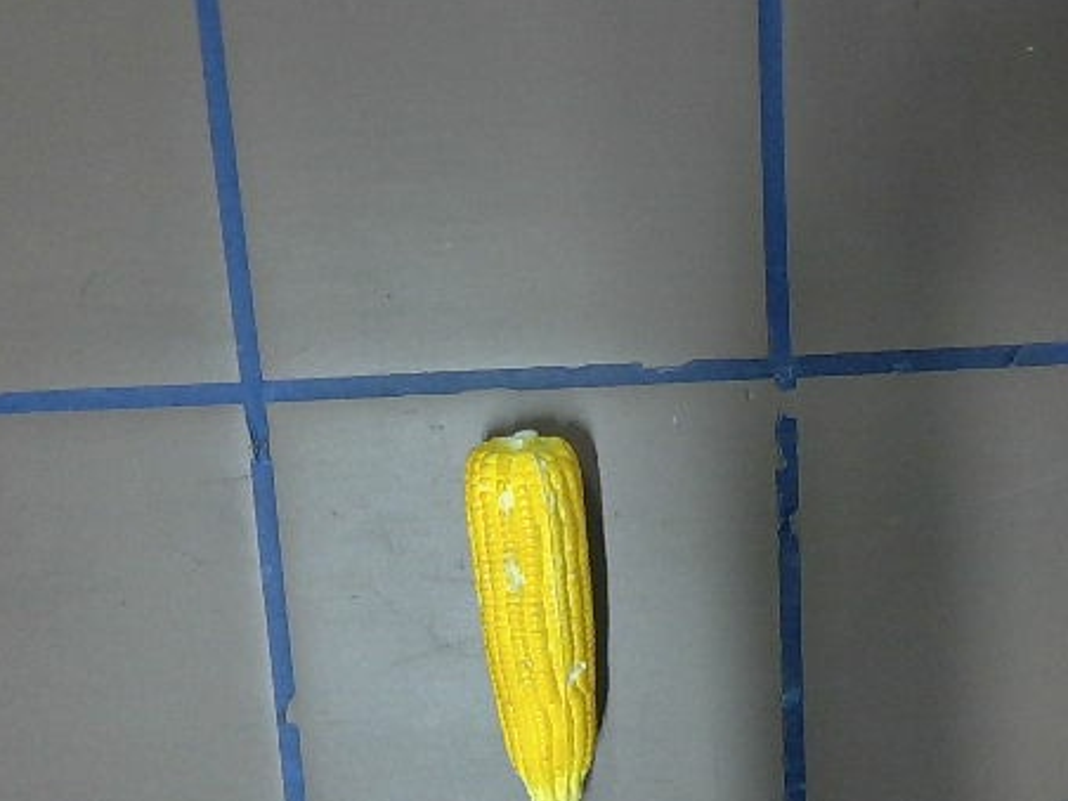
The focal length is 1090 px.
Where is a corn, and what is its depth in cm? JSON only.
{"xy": [525, 499], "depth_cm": 45.4}
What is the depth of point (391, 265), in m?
0.483
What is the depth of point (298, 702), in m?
0.521
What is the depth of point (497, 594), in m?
0.465
